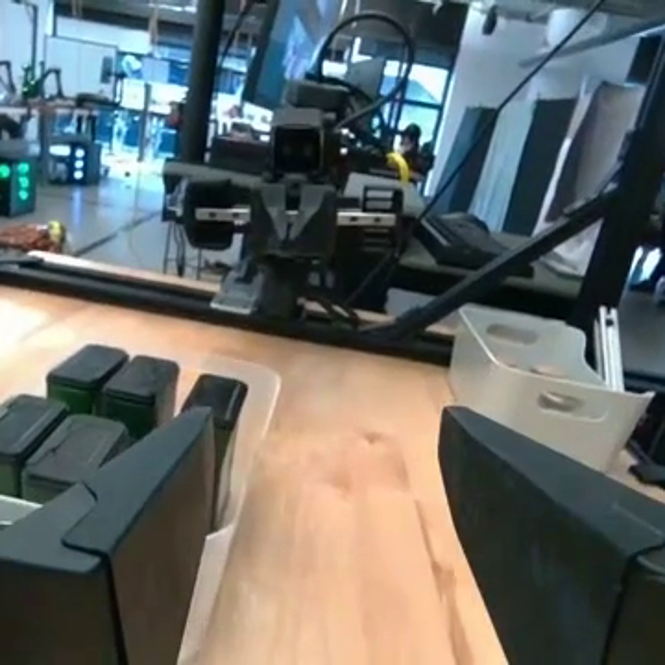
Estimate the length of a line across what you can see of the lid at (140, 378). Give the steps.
True size ≈ 3.4 cm
Endpoints: (115, 376), (173, 382)
Size in the image = √((173 - 115)² + (382 - 376)²) = 58 px
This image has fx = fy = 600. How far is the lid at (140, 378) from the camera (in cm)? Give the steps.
Distance from the camera = focal length × true size / size in the image = 600 × 3.4 / 58 = 35.2 cm
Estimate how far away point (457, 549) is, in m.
0.39
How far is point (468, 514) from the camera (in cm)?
9.3
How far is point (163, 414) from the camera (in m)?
0.35
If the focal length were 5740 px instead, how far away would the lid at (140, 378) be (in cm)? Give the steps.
Distance from the camera = focal length × true size / size in the image = 5740 × 3.4 / 58 = 336.5 cm
